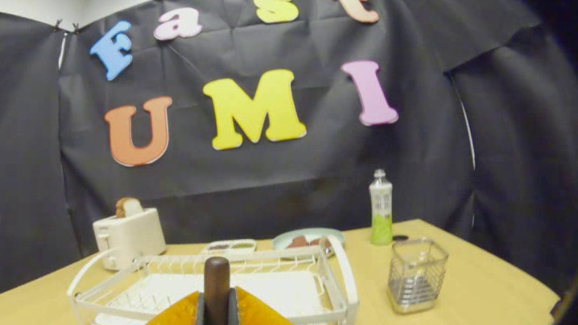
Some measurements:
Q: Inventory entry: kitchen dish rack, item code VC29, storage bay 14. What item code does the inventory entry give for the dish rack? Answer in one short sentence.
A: The item code is VC29.
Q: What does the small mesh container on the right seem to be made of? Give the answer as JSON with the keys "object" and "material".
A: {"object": "small mesh container", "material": "metal wire"}
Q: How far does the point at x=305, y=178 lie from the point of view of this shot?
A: 35.5 inches
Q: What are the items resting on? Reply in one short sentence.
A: They are on a light tan tabletop.
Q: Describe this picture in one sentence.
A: A white toaster with bread in it, a white wire rack, a plate, a bottle with green contents and a small metal mesh basket sit in front of a black backdrop decorated with large colourful letters.
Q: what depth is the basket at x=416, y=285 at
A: 12.4 inches
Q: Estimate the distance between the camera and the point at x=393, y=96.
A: 36.2 inches
